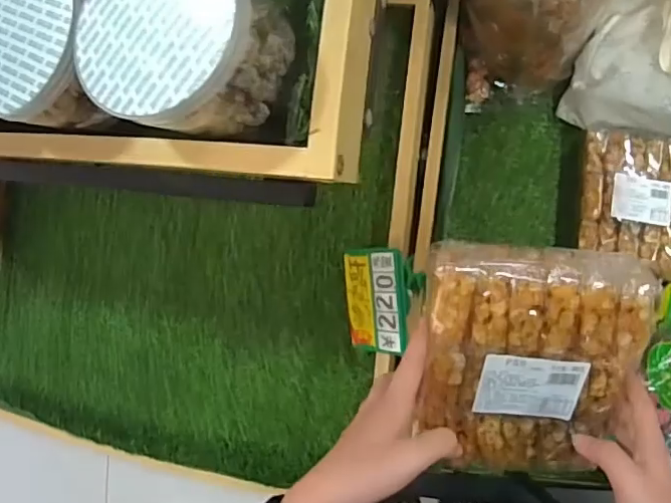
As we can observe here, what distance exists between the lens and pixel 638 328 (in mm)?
400

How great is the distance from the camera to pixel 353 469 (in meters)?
0.365

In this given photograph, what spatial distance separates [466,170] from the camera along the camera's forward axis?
0.819 m

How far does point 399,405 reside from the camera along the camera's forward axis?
0.396 m

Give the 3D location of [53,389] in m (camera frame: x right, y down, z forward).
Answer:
(-0.427, 0.206, 0.843)

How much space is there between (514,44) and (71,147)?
0.546 m

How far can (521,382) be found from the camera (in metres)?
0.437

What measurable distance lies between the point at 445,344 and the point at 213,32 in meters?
0.270

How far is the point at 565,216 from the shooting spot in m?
0.780

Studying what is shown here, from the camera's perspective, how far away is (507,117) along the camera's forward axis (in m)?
0.815

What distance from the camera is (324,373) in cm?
75.4

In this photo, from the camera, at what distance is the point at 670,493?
345mm

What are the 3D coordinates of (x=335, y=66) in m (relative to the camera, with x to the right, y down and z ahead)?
(-0.001, -0.099, 0.319)

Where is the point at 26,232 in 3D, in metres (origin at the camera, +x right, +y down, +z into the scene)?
(-0.486, -0.026, 0.877)

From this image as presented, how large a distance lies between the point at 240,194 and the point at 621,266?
0.271m
